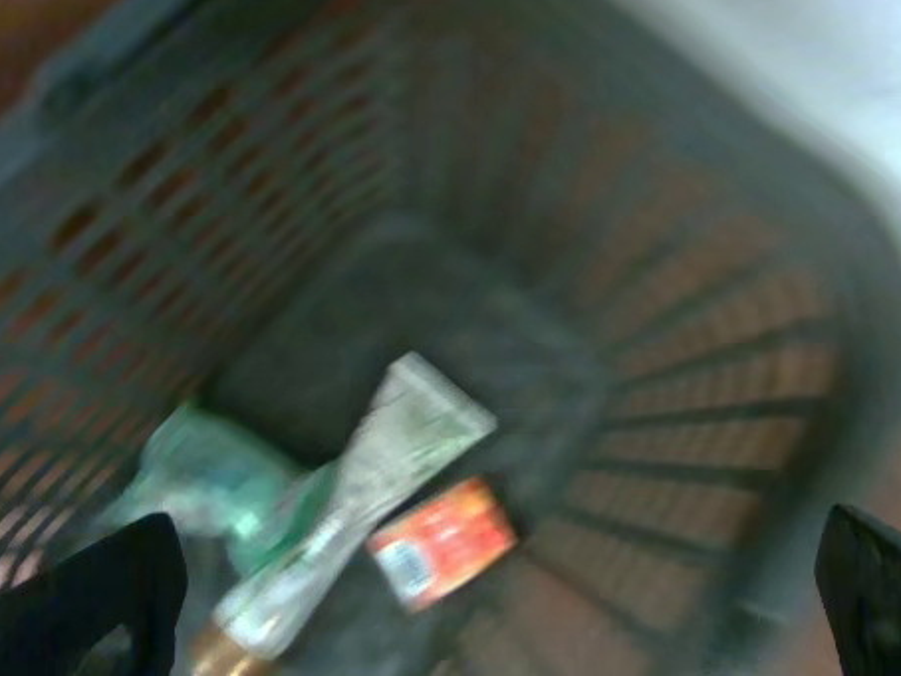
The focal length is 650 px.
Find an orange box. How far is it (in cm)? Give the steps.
Location: (435, 548)
Endpoints: (388, 576), (499, 510)
Apparent span = sqrt((499 - 388)^2 + (576 - 510)^2) = 129 px
Real span: about 8.0 cm
Depth = focal length * real span / apparent span = 650 * 8.0 / 129 = 40.3 cm
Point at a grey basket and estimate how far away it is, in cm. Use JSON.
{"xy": [348, 163], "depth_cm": 38.7}
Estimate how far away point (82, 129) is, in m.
0.221
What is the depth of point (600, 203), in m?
0.328
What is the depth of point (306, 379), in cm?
43.7
